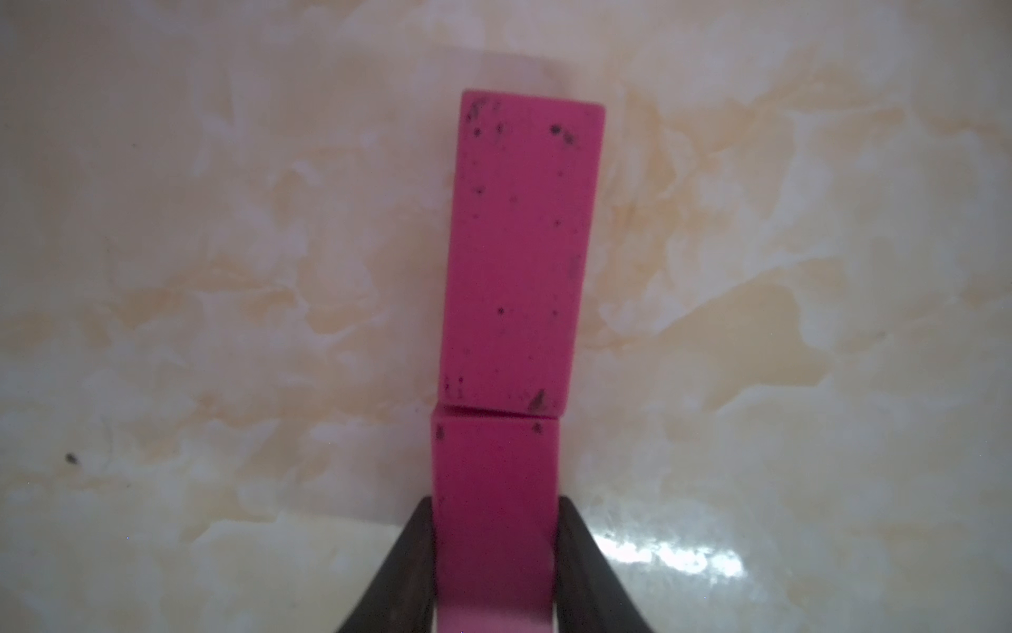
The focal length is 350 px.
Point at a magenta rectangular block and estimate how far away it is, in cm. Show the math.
Pixel: (493, 453)
Endpoints: (434, 519), (556, 519)
Span in the image = 556 - 434 = 122 px
True span ≈ 2.7 cm
Distance = focal length · true span / span in the image = 350 · 2.7 / 122 = 7.7 cm
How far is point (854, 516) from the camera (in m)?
0.093
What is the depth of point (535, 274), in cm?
7.1
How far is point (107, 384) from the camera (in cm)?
9.3
